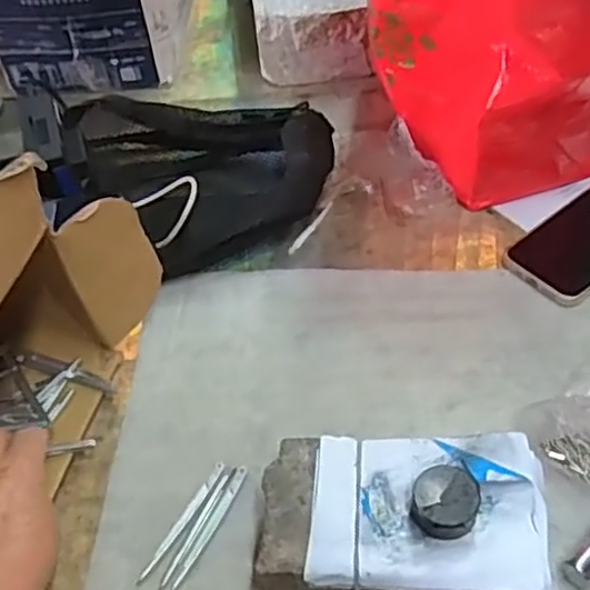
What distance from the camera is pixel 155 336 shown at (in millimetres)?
573

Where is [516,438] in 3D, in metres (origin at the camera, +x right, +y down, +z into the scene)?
(0.136, 0.088, 0.440)

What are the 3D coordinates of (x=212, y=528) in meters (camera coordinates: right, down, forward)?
(-0.053, 0.153, 0.472)

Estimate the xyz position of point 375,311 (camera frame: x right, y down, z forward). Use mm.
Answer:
(63, 14, 568)

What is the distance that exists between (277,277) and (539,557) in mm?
303

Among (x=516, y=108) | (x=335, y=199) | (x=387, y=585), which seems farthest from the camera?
(x=335, y=199)

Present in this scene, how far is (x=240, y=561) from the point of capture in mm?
457

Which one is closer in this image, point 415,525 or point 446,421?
point 415,525

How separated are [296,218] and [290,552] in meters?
0.311

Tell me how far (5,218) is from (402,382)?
28.7cm

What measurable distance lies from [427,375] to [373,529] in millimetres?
142

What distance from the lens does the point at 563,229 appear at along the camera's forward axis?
60.3cm

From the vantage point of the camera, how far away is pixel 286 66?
75.1 centimetres

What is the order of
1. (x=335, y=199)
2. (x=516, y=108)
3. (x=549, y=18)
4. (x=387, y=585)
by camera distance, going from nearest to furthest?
(x=387, y=585)
(x=549, y=18)
(x=516, y=108)
(x=335, y=199)

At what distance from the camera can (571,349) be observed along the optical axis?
538 millimetres

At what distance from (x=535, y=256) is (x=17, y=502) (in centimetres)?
42.1

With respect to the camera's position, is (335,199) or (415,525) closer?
(415,525)

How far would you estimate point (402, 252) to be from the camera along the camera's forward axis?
61.0cm

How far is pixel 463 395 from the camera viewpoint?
519mm

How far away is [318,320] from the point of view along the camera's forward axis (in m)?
0.573

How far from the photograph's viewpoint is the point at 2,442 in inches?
17.74

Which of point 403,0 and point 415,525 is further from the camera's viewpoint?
point 403,0

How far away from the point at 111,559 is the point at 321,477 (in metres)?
0.145
